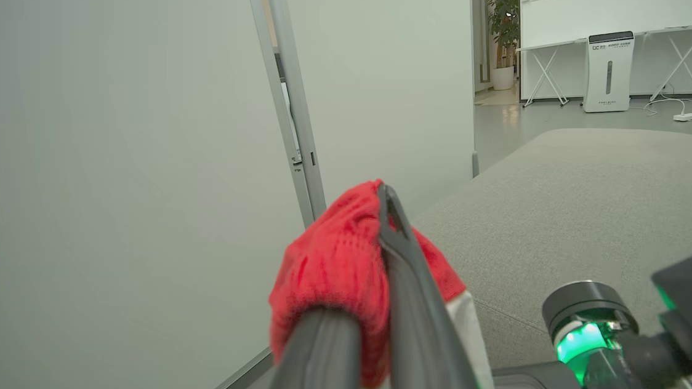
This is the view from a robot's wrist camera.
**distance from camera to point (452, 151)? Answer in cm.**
about 127.6 cm

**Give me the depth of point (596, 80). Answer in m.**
about 2.625 m

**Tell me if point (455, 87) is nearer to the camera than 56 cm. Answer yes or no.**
no

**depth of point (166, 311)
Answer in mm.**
about 588 mm

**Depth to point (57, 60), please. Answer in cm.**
about 42.7 cm

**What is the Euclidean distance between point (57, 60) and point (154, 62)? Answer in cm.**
about 12.9 cm

